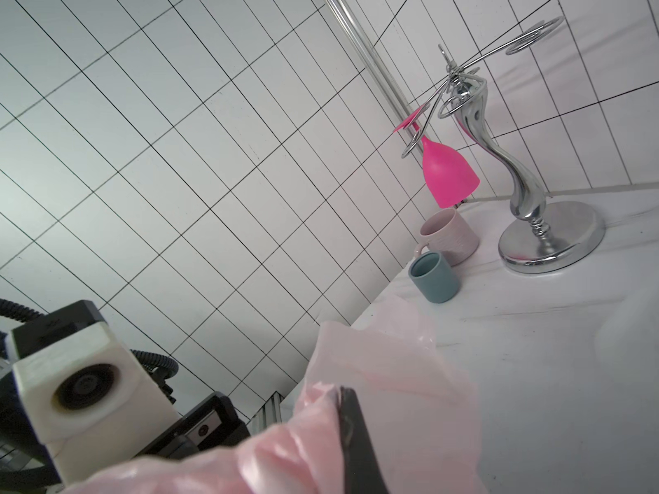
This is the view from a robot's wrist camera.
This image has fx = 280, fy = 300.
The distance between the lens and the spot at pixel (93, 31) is 55 centimeters.
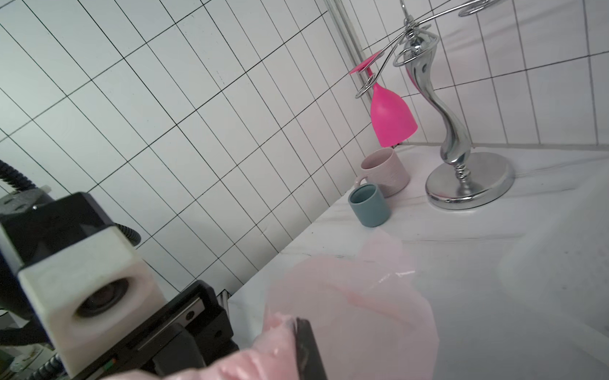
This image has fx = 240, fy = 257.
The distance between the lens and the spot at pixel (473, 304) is 34 centimeters.
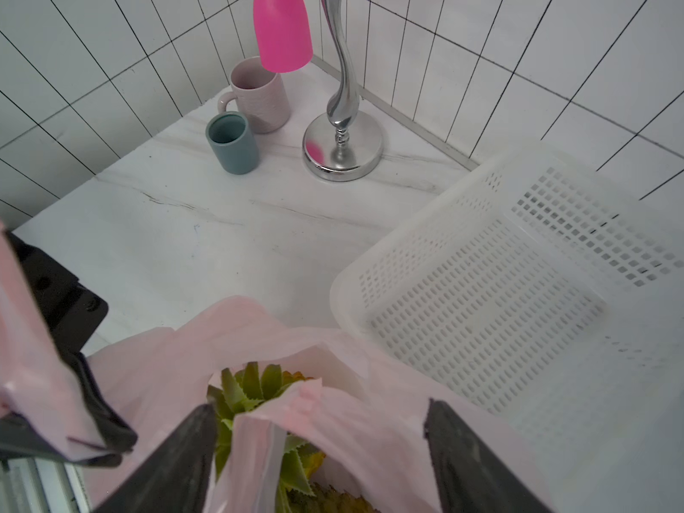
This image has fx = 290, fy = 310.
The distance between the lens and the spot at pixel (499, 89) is 43 centimeters.
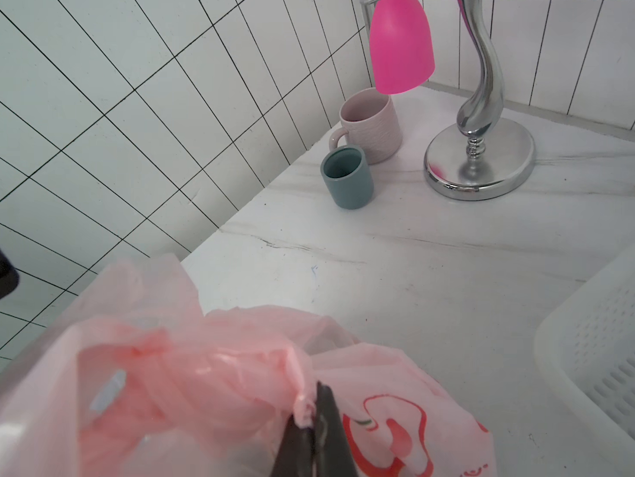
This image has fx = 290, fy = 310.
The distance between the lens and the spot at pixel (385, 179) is 51 centimeters.
